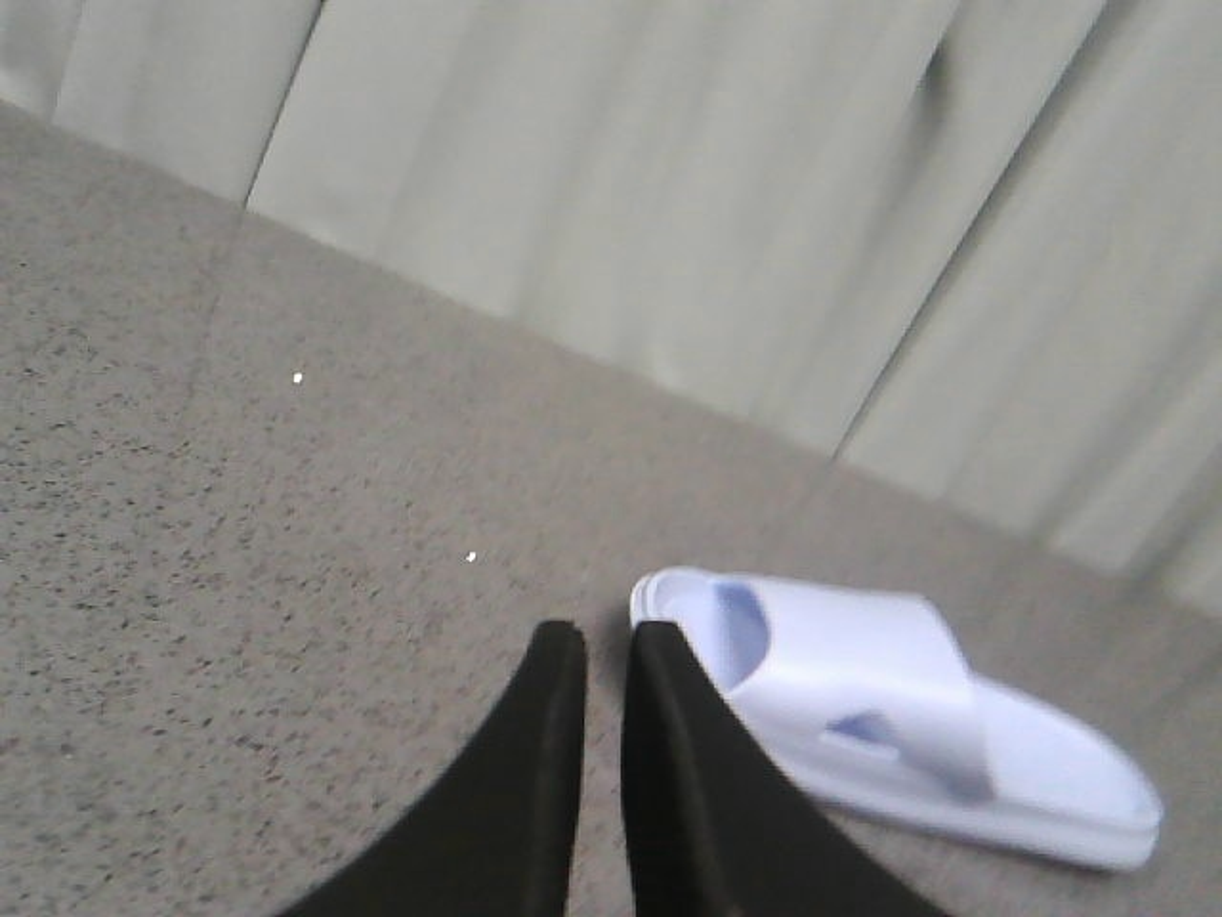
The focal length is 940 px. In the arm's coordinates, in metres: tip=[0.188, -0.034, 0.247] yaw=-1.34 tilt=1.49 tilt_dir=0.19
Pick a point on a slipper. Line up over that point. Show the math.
Slipper: pixel (850, 682)
Spot straight below the gripper: below the image
Gap right in the image: about 0.145 m
Gap up in the image: about 0.169 m
Image right, in the arm's axes = (cos(yaw), sin(yaw)) = (cos(-1.34), sin(-1.34)) = (0.229, -0.973)
Image up, in the arm's axes = (-sin(yaw), cos(yaw)) = (0.973, 0.229)
Move = gap right * image right + gap up * image up = 0.145 * (0.229, -0.973) + 0.169 * (0.973, 0.229) = (0.198, -0.102) m
Target = tip + move = (0.188, -0.034) + (0.198, -0.102) = (0.386, -0.136) m
Length of the move = sqrt(0.198^2 + (-0.102)^2) = 0.223 m
Lined up before the move (within 0.02 m)? 0.223 >= 0.02, so no
